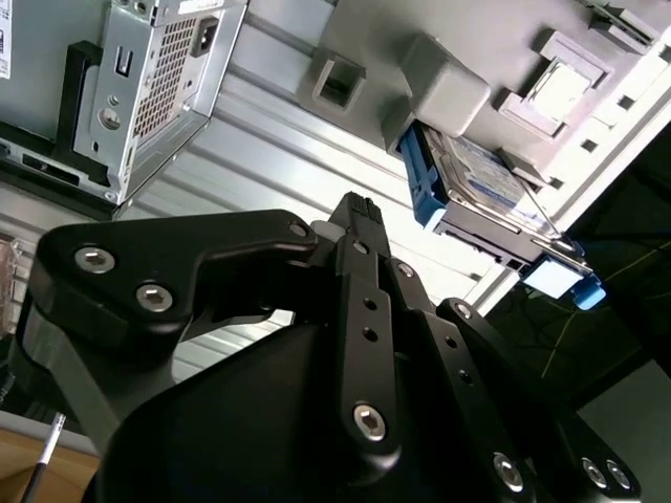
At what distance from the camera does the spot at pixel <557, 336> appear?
151.9 centimeters.
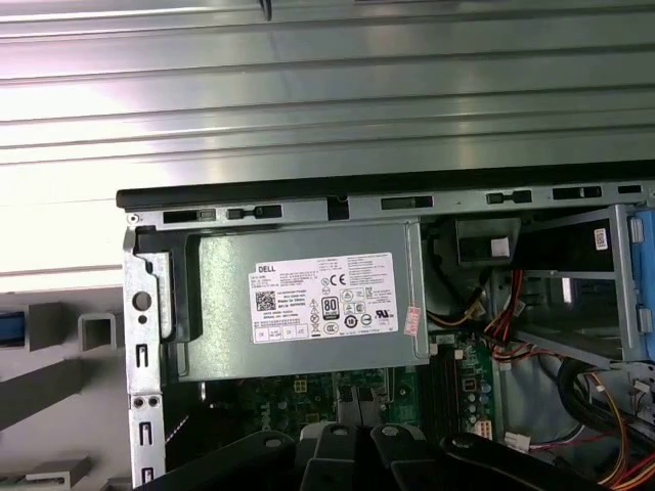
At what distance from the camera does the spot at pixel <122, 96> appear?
37.7 centimeters.
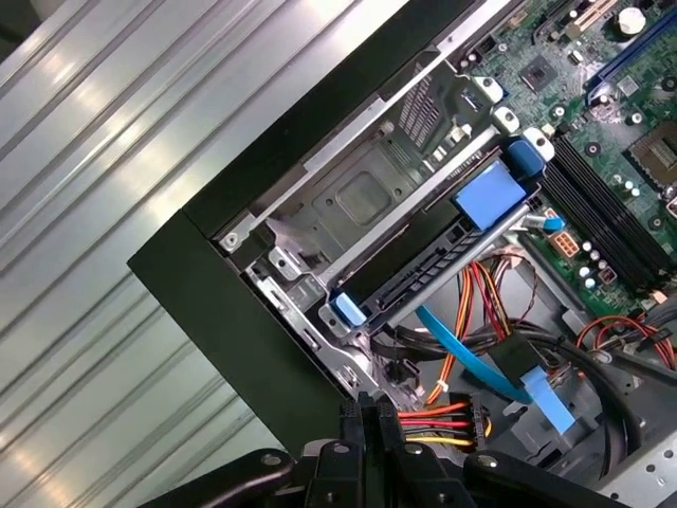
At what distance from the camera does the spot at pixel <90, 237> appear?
36.5 centimeters.
